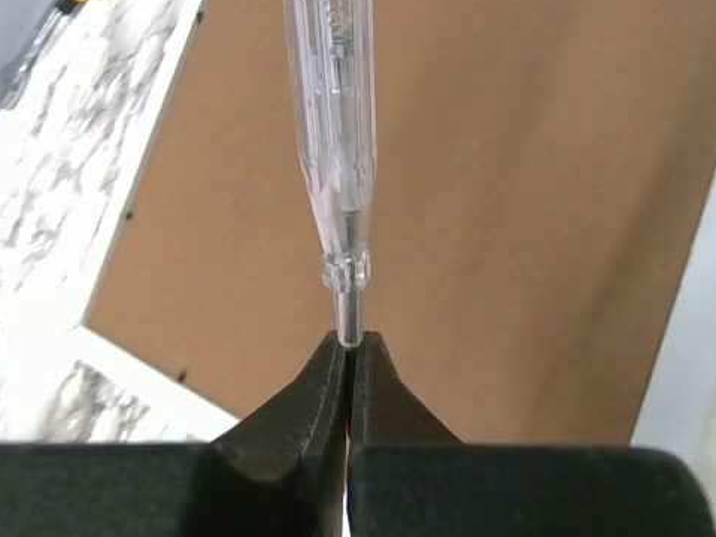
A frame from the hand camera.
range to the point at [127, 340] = 13 in
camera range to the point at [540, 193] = 9 in
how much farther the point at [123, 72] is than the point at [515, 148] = 9 in
